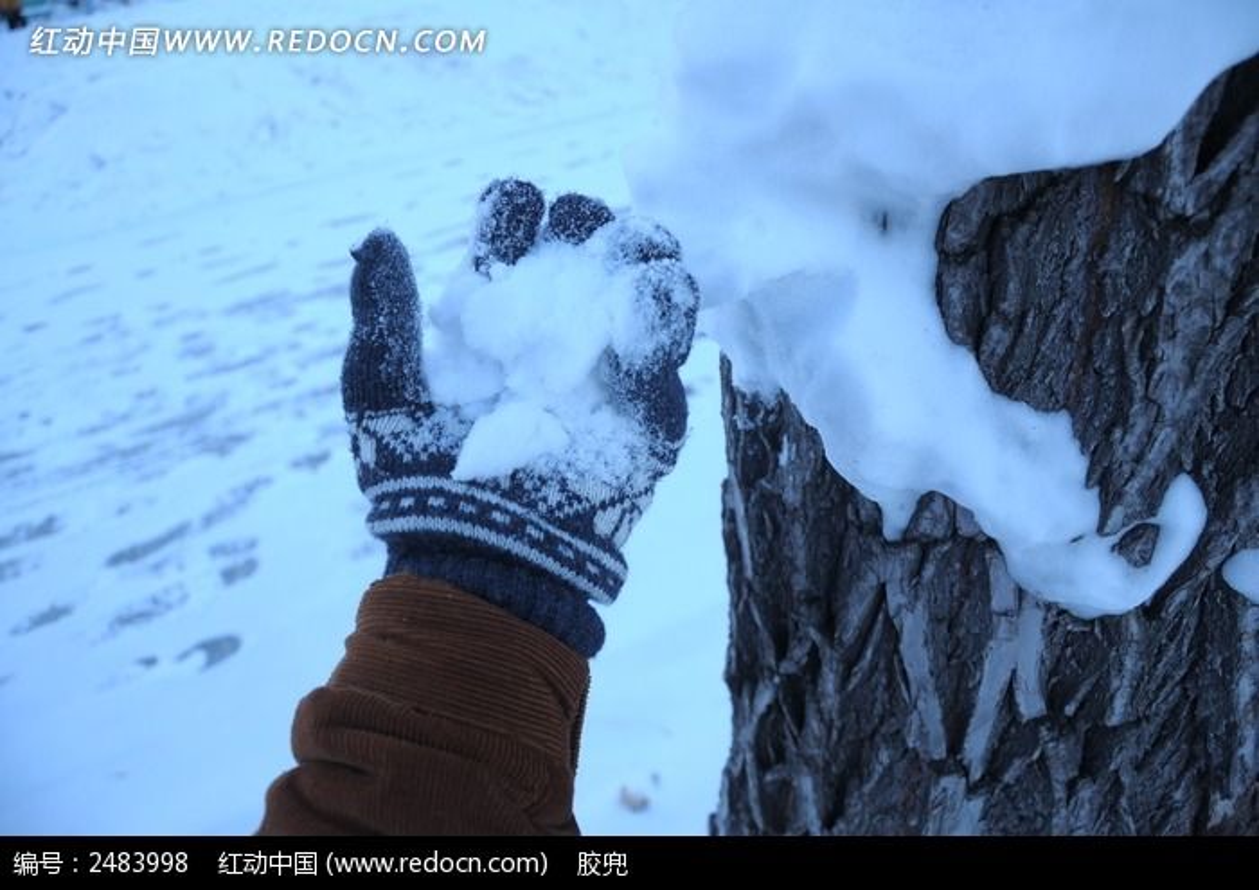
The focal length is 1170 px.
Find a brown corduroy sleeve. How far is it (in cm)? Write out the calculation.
Position in the image: (436, 723)
Endpoints: (270, 788), (587, 676)
Span in pixels = sqrt((587 - 270)^2 + (788 - 676)^2) = 336 px
Actual span ≈ 12.1 cm
Distance = focal length * actual span / span in pixels = 1170 * 12.1 / 336 = 42.1 cm
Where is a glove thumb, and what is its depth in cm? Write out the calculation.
Position in the image: (383, 329)
Endpoints: (382, 410), (383, 229)
Span in pixels = sqrt((383 - 382)^2 + (410 - 229)^2) = 181 px
Actual span ≈ 7.4 cm
Distance = focal length * actual span / span in pixels = 1170 * 7.4 / 181 = 47.8 cm
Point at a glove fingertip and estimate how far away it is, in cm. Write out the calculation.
Position in the image: (506, 222)
Endpoints: (482, 272), (526, 180)
Span in pixels = sqrt((526 - 482)^2 + (272 - 180)^2) = 102 px
Actual span ≈ 4.2 cm
Distance = focal length * actual span / span in pixels = 1170 * 4.2 / 102 = 48.2 cm
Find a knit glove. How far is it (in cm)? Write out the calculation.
Position in the image: (536, 504)
Endpoints: (500, 605), (536, 191)
Span in pixels = sqrt((536 - 500)^2 + (605 - 191)^2) = 416 px
Actual span ≈ 16.6 cm
Distance = focal length * actual span / span in pixels = 1170 * 16.6 / 416 = 46.7 cm
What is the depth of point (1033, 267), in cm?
38.3
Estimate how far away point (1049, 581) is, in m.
0.43
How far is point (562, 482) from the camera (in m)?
0.47
